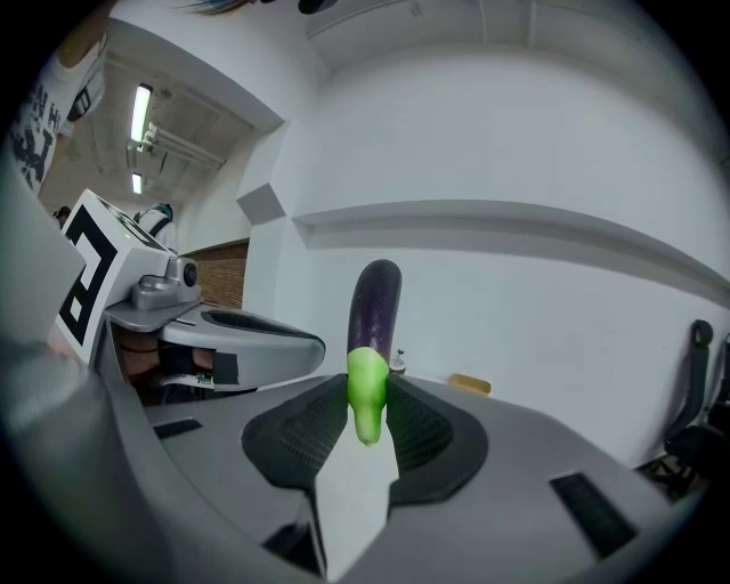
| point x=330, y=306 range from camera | 96.2 centimeters. |
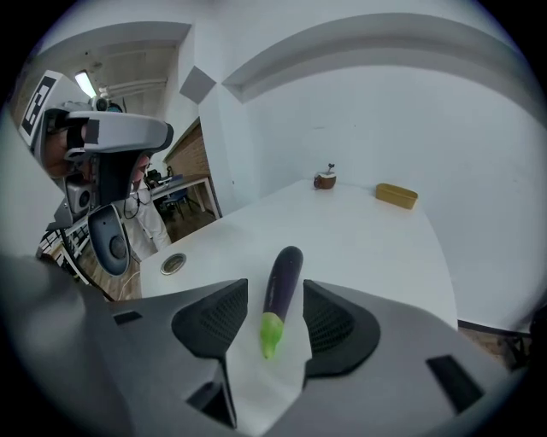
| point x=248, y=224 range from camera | 36.5 centimeters. |
